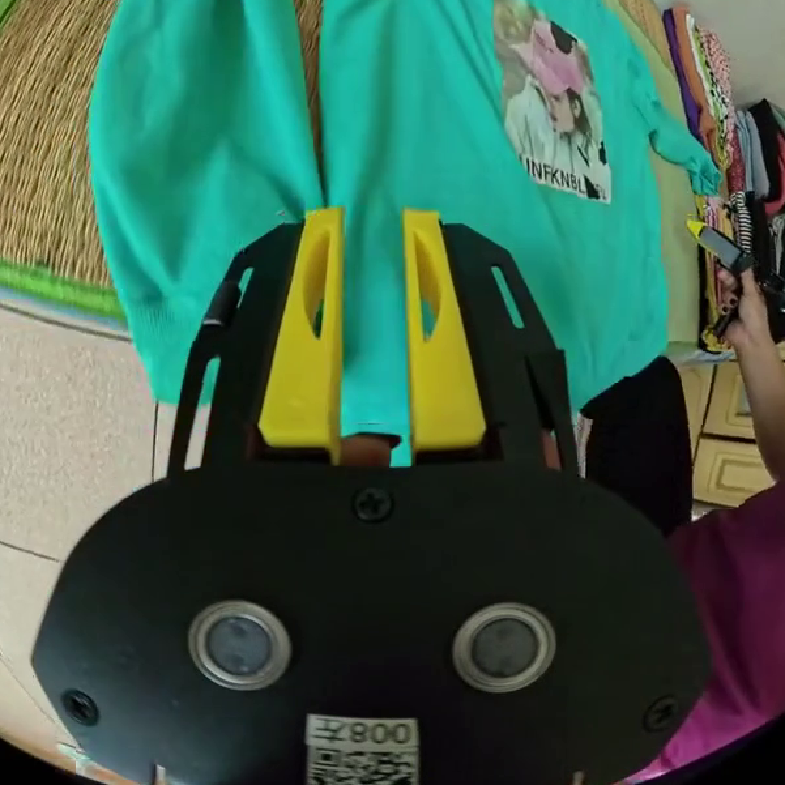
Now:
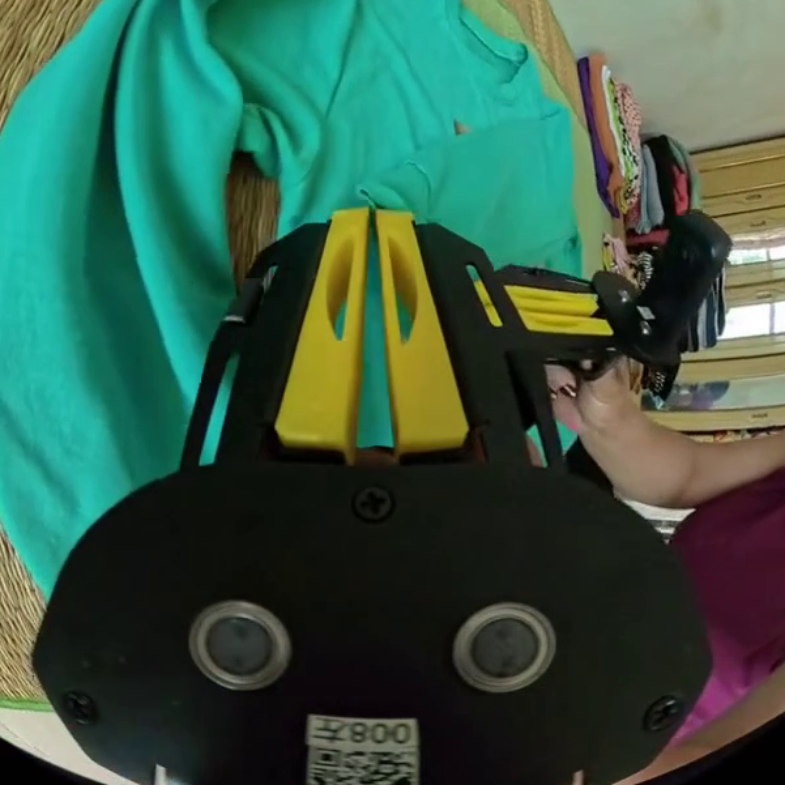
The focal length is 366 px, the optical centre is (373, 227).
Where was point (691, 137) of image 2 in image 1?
out of view
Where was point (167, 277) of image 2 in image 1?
out of view
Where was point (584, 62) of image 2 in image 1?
[669, 13]
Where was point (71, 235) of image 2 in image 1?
out of view
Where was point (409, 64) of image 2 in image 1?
out of view
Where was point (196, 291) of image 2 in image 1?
out of view
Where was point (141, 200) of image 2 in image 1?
out of view
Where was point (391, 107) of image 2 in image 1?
out of view
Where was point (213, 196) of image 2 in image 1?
out of view
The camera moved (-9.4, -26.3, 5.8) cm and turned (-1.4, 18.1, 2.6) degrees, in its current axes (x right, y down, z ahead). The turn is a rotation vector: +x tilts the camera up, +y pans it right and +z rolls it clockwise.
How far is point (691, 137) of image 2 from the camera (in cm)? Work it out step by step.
In image 1: out of view, so can't triangulate
Estimated depth: about 181.3 cm
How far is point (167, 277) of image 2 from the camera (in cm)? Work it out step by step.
In image 1: out of view, so can't triangulate
Estimated depth: about 14.2 cm
